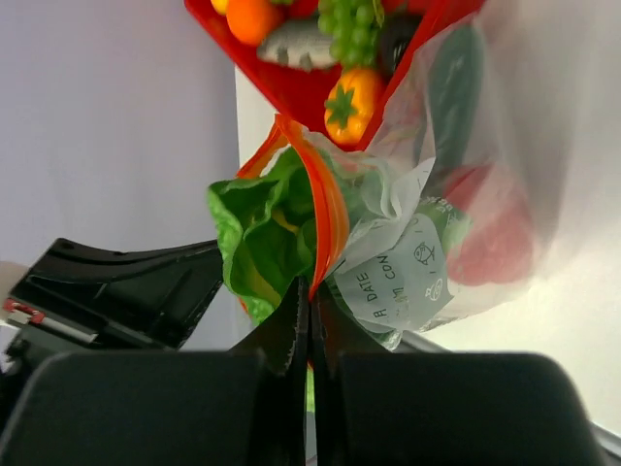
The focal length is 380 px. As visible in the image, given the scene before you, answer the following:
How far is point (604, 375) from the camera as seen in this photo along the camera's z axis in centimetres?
31.9

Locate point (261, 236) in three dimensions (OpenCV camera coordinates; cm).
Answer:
(-2.2, 0.0, 15.7)

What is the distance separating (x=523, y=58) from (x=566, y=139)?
0.253ft

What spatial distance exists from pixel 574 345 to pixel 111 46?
27.26 inches

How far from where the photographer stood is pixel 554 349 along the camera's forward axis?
34.7cm

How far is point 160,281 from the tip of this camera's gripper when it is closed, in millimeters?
131

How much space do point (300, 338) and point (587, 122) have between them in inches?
12.53

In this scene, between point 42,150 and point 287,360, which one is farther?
point 42,150

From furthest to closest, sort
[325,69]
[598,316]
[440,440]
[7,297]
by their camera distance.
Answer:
[325,69] → [598,316] → [7,297] → [440,440]

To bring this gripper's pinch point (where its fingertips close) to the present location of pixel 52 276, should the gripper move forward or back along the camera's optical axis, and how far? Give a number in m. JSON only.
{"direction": "forward", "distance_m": 0.068}

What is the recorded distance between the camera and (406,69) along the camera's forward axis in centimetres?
31.4

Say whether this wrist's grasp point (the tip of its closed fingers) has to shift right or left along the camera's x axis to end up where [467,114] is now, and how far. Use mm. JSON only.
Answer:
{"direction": "right", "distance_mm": 128}

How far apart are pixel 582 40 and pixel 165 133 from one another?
0.58m

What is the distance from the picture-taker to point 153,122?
628mm

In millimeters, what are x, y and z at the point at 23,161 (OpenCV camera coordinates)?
(-408, -106, 527)

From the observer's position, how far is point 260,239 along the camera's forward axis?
6.20 inches

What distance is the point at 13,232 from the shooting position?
540mm

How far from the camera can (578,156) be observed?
0.30m

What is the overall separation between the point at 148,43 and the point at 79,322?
0.53 metres

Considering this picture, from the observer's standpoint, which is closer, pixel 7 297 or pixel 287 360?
pixel 287 360

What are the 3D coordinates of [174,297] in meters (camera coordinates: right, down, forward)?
(-0.091, 0.039, 0.247)

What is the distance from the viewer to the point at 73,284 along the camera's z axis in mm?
223

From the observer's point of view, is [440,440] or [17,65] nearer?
[440,440]

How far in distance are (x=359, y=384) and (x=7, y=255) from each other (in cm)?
67.8

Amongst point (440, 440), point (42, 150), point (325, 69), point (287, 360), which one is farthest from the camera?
point (42, 150)

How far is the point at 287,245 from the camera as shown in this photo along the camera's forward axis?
161mm

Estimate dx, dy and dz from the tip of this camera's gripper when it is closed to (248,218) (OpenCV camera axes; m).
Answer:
(-0.026, -0.027, 0.012)
